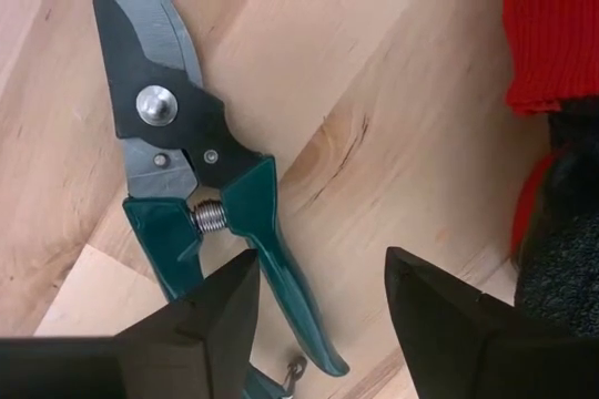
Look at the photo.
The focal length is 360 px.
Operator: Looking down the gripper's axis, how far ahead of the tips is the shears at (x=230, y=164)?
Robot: Something like 1.8 cm.
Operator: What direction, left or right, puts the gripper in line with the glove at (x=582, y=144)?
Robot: Right, I think.
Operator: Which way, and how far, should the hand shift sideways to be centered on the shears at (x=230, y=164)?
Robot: From here, 3.0 cm to the left.
